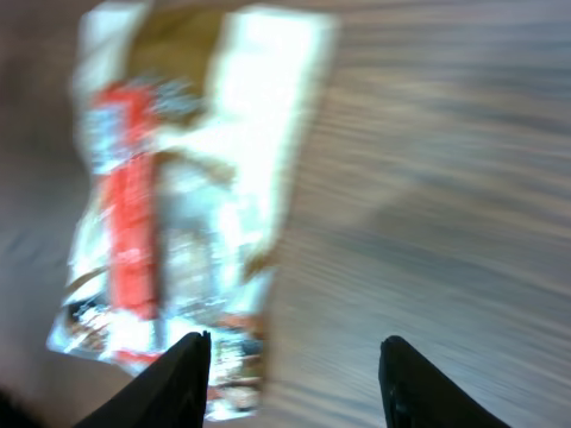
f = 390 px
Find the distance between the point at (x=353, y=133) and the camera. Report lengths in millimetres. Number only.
173
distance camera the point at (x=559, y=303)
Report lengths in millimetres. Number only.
147
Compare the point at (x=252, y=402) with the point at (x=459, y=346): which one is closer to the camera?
point at (x=459, y=346)
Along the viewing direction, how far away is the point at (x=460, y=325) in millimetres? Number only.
168
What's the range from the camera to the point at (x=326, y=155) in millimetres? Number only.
182
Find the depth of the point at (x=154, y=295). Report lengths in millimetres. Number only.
219
